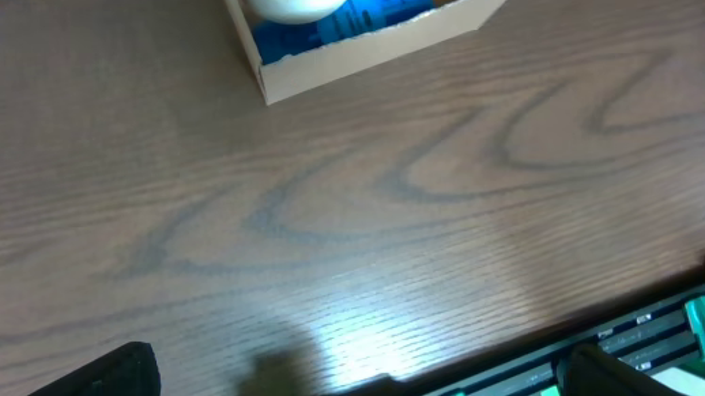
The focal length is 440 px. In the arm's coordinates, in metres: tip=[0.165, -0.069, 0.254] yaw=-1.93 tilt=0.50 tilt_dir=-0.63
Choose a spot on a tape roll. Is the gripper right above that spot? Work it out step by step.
Tape roll: pixel (304, 7)
Where the gripper would land: (307, 262)
Error right in the image ≈ -0.007 m
Error up in the image ≈ 0.183 m
Image right, in the arm's axes = (cos(yaw), sin(yaw)) = (cos(-1.93), sin(-1.93)) = (-0.352, -0.936)
Image up, in the arm's axes = (-sin(yaw), cos(yaw)) = (0.936, -0.352)
Move = error right × image right + error up × image up = -0.007 × (-0.352, -0.936) + 0.183 × (0.936, -0.352) = (0.174, -0.058) m
New position = tip + move = (0.165, -0.069) + (0.174, -0.058) = (0.339, -0.127) m
Length of the move = √(0.174² + (-0.058)²) = 0.183 m
Lined up (within 0.02 m)? 0.183 ≥ 0.02, so no
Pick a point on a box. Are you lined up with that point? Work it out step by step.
Box: pixel (294, 70)
Where the gripper would land: (307, 262)
Error right in the image ≈ -0.012 m
Error up in the image ≈ 0.129 m
Image right, in the arm's axes = (cos(yaw), sin(yaw)) = (cos(-1.93), sin(-1.93)) = (-0.352, -0.936)
Image up, in the arm's axes = (-sin(yaw), cos(yaw)) = (0.936, -0.352)
Move = error right × image right + error up × image up = -0.012 × (-0.352, -0.936) + 0.129 × (0.936, -0.352) = (0.125, -0.034) m
New position = tip + move = (0.165, -0.069) + (0.125, -0.034) = (0.290, -0.103) m
Length of the move = √(0.125² + (-0.034)²) = 0.130 m
Lined up (within 0.02 m)? 0.130 ≥ 0.02, so no
